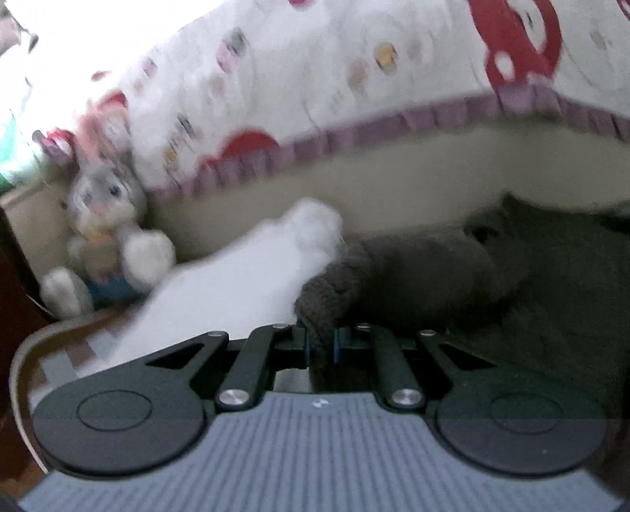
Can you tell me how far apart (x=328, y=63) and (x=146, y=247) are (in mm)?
491

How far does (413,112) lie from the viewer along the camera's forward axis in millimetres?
408

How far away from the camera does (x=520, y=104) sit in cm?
31.2

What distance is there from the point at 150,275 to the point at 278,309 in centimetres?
35.3

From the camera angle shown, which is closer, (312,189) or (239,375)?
(239,375)

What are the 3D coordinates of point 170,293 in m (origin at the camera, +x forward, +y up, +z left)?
(0.401, -0.069, 0.226)

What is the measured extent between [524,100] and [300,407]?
468mm

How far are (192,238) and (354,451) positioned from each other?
717 millimetres

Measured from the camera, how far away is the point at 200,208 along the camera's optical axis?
2.073 ft

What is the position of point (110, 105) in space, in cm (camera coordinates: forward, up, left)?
(61.7, 42.2, 61.3)

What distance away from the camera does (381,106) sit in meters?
0.421

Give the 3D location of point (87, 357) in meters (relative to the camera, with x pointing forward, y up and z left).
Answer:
(0.366, -0.193, 0.409)

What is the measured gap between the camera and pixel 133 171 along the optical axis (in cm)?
59.7

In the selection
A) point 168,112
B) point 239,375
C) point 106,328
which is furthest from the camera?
point 168,112

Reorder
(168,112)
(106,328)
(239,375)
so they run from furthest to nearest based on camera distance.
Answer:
(168,112) > (106,328) > (239,375)

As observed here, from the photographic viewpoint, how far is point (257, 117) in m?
0.495

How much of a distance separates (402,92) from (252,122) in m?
0.275

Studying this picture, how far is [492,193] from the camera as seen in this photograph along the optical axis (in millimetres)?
425

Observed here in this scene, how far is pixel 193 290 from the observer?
0.391 m

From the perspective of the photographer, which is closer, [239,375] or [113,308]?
[239,375]

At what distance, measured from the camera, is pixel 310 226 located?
0.459m

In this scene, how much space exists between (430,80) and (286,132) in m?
0.264

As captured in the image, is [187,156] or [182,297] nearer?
[182,297]
